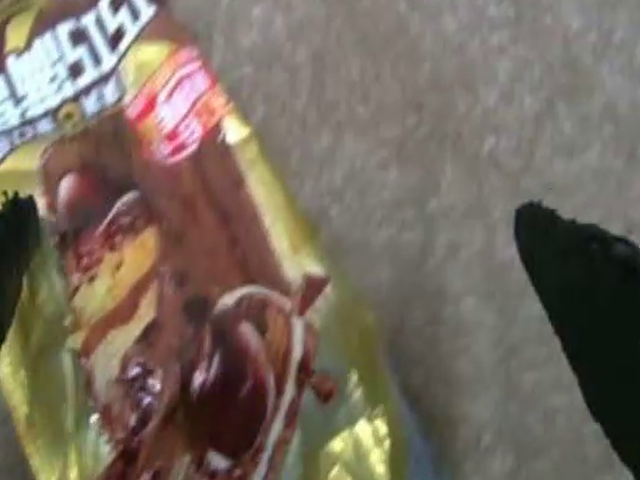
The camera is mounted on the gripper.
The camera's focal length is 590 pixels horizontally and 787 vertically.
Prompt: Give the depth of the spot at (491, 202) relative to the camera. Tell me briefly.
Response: Its depth is about 17.2 cm.

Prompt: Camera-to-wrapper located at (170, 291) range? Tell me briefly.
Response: Estimated at 13.2 cm.

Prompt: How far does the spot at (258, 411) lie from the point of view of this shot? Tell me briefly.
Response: It's about 12.8 cm away.

